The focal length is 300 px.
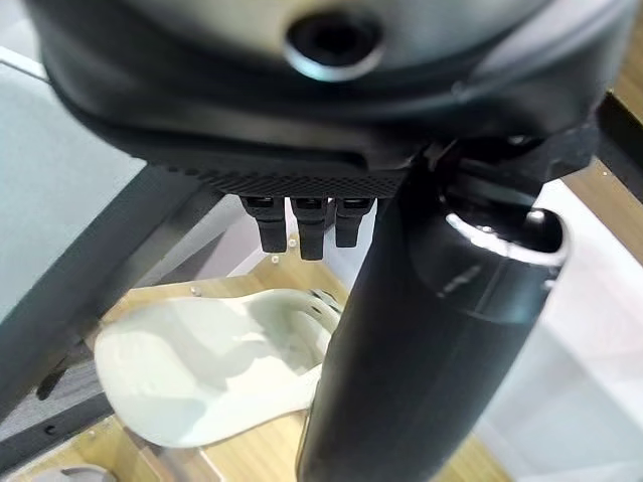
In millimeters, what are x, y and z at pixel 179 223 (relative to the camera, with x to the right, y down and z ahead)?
(-66, -8, 145)

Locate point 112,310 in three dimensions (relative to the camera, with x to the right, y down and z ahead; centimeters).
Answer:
(-11.1, 3.7, 16.5)

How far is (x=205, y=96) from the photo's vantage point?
0.05m

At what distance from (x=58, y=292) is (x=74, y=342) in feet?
0.11

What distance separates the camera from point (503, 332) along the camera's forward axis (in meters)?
0.05

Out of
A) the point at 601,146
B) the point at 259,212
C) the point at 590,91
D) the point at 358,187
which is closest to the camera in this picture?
the point at 590,91

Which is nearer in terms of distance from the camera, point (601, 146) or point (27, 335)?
point (27, 335)

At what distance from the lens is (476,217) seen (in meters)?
0.05

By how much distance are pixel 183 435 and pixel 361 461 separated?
4.60 inches

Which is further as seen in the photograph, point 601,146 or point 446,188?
point 601,146

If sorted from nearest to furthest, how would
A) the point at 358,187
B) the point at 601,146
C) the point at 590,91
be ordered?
1. the point at 590,91
2. the point at 358,187
3. the point at 601,146

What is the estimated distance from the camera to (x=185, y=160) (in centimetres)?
6.2

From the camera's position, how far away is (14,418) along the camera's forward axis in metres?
0.21

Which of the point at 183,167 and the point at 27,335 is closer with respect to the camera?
the point at 183,167

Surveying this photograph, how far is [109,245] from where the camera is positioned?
139mm

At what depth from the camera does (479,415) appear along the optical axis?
0.06 meters

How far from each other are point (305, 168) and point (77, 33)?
0.04 m

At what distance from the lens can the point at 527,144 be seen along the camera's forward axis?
0.05 metres

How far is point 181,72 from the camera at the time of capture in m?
0.05

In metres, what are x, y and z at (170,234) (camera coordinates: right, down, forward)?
(-0.071, -0.003, 0.147)

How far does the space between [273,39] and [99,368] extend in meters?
0.18

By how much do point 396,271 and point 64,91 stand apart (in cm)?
6.4

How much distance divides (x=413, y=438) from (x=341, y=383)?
1.8 centimetres
